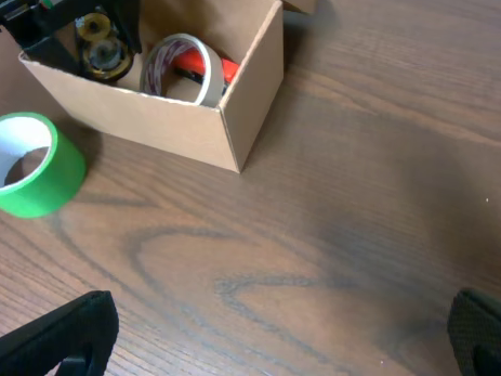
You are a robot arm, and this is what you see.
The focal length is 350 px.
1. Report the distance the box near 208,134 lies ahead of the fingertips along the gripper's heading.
Estimated 21.7 cm.
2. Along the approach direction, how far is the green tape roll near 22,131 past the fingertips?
Roughly 26.2 cm.
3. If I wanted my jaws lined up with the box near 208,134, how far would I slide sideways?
It's 6.3 cm left.
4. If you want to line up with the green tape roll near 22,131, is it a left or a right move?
Left, no doubt.
